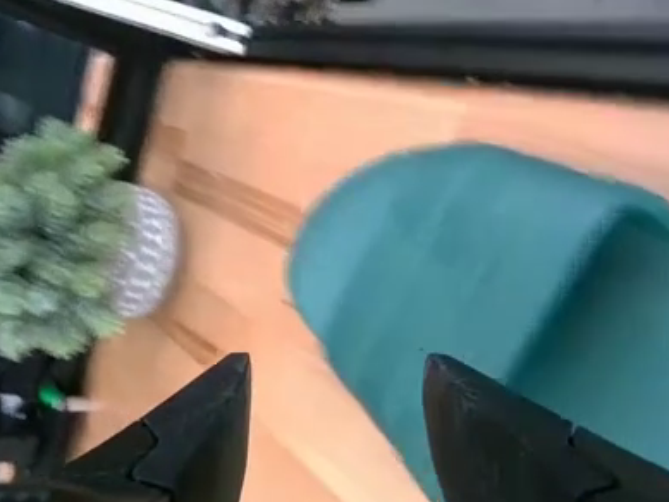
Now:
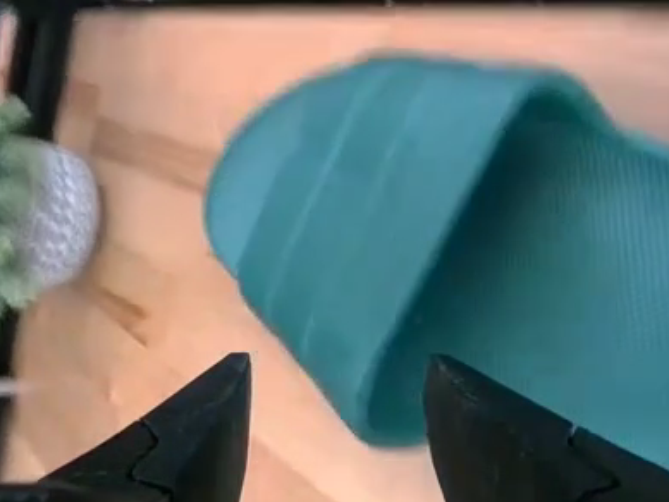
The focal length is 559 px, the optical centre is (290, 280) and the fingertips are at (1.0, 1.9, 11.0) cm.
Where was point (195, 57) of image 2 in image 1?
[281, 114]
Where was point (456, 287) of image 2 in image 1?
[536, 367]
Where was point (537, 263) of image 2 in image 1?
[613, 352]
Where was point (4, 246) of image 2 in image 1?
[97, 283]
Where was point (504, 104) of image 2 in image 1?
[594, 213]
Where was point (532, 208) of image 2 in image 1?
[610, 301]
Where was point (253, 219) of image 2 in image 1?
[340, 286]
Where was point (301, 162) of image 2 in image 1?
[394, 241]
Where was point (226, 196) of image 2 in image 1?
[312, 258]
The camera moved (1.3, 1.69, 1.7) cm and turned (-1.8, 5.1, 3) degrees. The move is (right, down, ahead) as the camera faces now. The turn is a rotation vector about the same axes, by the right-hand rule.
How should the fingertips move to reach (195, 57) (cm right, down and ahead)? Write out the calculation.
Match in image 1: (281, 114)
Lens distortion: small
With the camera's turn undone = (281, 114) rotated by (1.8, -5.1, -3) degrees = (221, 96)
Parallax in y = 96 - 57 = 39 px
Pixels from centre = 96 - 280 = -184 px
Depth = (focal length × move down - pixels from centre × move ahead) / parallax = (559 × 1.69 - (-184) × 1.7) / 39 = (944.71 - (-312.8)) / 39 = 1257.51 / 39 = 32.2 cm
Right of the camera = (x - centre x) × depth / focal length = (195 - 290) × 32.2 / 559 = -5.5 cm
Down from the camera = (y - centre y) × depth / focal length = (57 - 280) × 32.2 / 559 = -12.8 cm
Offset = (right, down, depth) - fingertips = (-5.5, -12.8, 32.2) - (1.0, 1.9, 11.0) = (-6.5, -14.7, 21.2) cm
Would closing now pinch that exact spot? no
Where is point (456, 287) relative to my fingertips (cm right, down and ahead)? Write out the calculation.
Match in image 1: (536, 367)
Lens distortion: small
With the camera's turn undone = (536, 367) rotated by (1.8, -5.1, -3) degrees = (481, 335)
Parallax in y = 335 - 287 = 48 px
Pixels from centre = 335 - 280 = 55 px
Depth = (focal length × move down - pixels from centre × move ahead) / parallax = (559 × 1.69 - 55 × 1.7) / 48 = (944.71 - 93.5) / 48 = 851.21 / 48 = 17.7 cm
Right of the camera = (x - centre x) × depth / focal length = (456 - 290) × 17.7 / 559 = 5.3 cm
Down from the camera = (y - centre y) × depth / focal length = (287 - 280) × 17.7 / 559 = 0.2 cm
Offset = (right, down, depth) - fingertips = (5.3, 0.2, 17.7) - (1.0, 1.9, 11.0) = (4.3, -1.7, 6.7) cm
Would closing now pinch that exact spot? no
